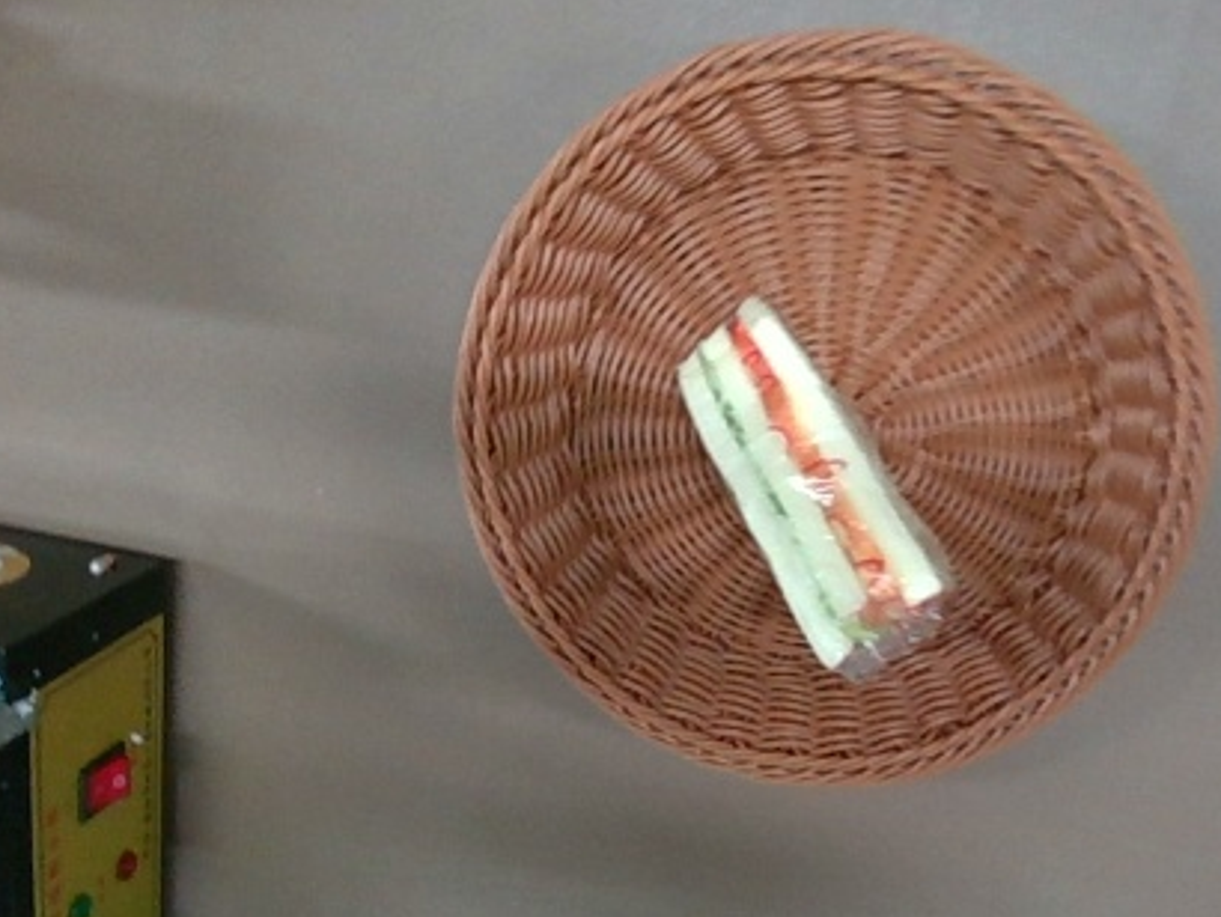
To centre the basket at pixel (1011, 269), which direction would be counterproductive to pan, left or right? left
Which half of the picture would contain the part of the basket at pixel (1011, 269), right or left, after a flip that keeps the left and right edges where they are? right
